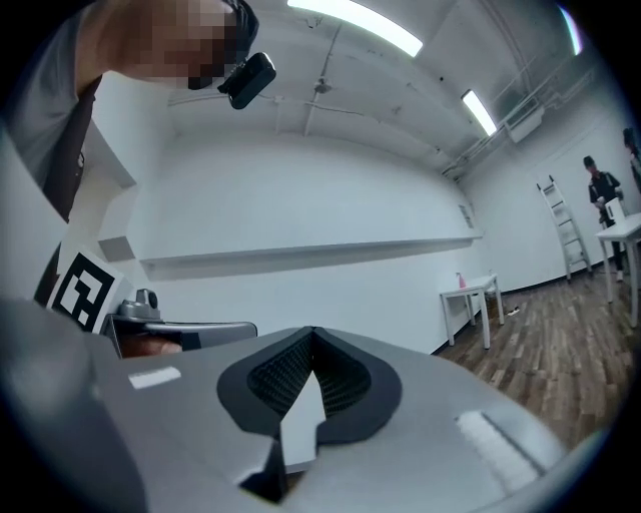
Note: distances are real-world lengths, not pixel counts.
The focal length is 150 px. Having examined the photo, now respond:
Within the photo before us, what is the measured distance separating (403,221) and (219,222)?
195.9 centimetres

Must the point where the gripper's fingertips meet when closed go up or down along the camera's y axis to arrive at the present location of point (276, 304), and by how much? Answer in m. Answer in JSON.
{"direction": "down", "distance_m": 0.362}

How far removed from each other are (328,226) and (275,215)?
0.480 m

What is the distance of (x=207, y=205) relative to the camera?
1.112 meters

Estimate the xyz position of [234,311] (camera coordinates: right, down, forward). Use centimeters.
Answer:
(-67.6, 45.9, 108.6)

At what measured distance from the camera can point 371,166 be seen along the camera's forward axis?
6.200 ft

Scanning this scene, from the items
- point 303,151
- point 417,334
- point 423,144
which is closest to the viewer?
point 417,334

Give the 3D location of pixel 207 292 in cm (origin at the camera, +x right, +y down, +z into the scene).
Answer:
(-91.4, 31.2, 106.4)

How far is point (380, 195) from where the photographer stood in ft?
5.691

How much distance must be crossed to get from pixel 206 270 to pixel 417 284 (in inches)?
87.62

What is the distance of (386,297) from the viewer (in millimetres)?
1473

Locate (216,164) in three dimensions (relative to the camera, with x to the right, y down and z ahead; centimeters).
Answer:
(-105.0, -92.7, 124.9)

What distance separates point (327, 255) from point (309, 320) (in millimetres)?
614

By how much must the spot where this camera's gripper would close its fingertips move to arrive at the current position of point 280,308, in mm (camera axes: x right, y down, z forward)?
(-307, 396, 1092)

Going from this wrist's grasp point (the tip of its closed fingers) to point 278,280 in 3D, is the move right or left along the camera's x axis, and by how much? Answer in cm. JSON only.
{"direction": "left", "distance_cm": 33.4}

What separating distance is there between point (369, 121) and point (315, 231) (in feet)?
6.225

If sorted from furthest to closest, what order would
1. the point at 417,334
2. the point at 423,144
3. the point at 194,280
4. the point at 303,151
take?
the point at 423,144, the point at 303,151, the point at 417,334, the point at 194,280

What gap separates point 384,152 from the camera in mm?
2152

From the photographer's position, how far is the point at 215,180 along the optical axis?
1199 millimetres

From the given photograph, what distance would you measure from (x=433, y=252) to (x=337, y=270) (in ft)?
5.127

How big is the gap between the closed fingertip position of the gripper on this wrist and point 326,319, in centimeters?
126.6

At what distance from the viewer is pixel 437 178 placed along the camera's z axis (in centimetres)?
246.0

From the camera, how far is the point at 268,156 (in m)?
1.451

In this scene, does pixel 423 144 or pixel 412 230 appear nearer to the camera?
pixel 412 230

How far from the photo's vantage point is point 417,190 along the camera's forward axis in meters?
2.039

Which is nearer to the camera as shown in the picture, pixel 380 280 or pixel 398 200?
pixel 380 280

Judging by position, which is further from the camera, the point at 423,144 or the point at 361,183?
the point at 423,144
